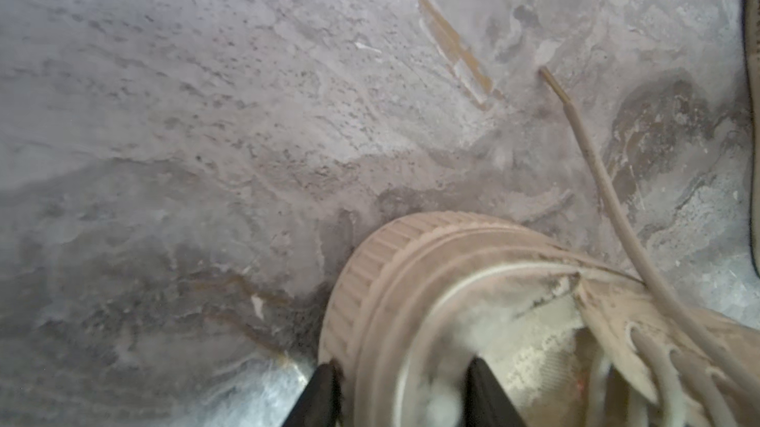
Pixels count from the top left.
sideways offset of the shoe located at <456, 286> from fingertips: right 1.4 centimeters
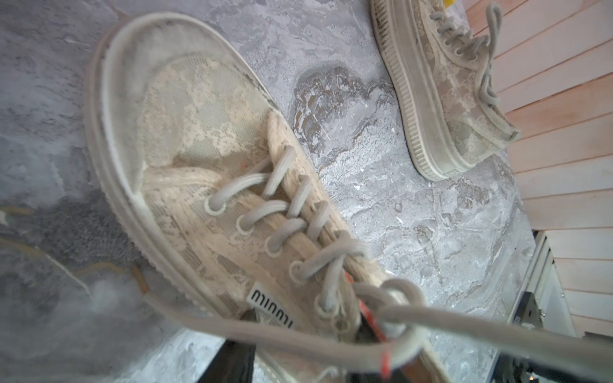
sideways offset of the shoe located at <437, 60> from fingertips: right 13.6 centimeters
